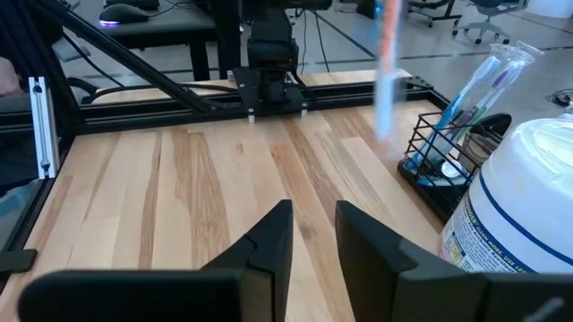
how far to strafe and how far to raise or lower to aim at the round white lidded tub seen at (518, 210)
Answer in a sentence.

Shift 0.119 m to the right and 0.026 m down.

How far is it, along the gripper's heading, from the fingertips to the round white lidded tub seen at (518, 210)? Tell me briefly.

Approximately 0.046 m.

